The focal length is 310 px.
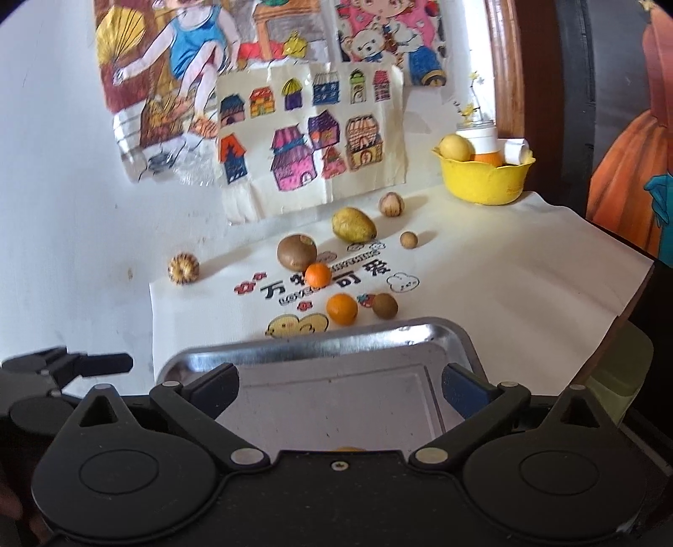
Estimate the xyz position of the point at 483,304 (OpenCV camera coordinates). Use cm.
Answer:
(16.9, 1.6, 34.4)

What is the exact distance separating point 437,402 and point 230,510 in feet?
0.763

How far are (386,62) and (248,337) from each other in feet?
1.769

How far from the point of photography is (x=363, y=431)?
23.3 cm

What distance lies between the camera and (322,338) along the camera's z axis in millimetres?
298

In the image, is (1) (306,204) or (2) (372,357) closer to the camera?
(2) (372,357)

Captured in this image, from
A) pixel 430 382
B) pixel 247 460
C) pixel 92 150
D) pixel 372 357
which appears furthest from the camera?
pixel 92 150

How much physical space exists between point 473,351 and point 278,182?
16.40 inches

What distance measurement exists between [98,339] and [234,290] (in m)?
0.345

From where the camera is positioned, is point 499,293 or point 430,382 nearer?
point 430,382

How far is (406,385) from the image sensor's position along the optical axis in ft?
0.860

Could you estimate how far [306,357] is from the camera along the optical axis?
298 mm

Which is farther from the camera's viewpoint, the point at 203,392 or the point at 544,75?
the point at 544,75

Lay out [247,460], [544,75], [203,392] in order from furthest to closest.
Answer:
1. [544,75]
2. [203,392]
3. [247,460]

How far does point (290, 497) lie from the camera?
1.79 inches

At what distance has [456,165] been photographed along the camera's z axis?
20.19 inches

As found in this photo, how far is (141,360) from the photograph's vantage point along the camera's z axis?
551 mm

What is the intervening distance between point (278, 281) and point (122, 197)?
0.300m

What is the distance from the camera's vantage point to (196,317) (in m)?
0.396

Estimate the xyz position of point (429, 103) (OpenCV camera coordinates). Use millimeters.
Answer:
(188, -394, 561)

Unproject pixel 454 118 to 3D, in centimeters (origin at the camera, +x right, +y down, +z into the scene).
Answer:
(25.8, -38.7, 60.1)

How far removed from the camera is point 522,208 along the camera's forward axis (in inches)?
20.93

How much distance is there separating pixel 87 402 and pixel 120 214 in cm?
48.0
